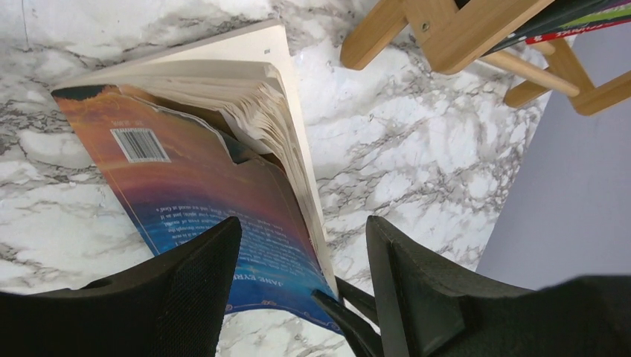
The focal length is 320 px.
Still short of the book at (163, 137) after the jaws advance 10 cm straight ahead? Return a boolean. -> false
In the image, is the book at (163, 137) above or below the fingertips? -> above
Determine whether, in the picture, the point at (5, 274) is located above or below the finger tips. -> below
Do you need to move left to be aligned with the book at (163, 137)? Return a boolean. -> true
